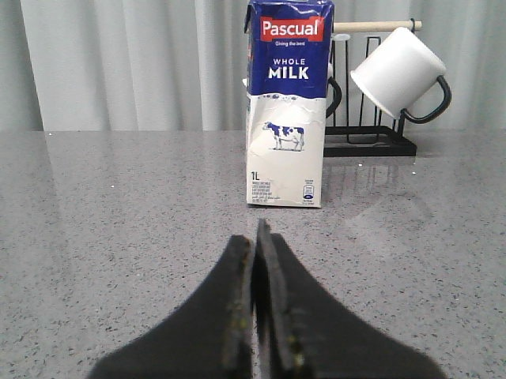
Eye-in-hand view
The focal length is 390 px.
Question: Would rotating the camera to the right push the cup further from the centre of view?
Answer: no

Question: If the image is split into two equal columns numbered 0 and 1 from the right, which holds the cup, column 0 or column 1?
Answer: column 0

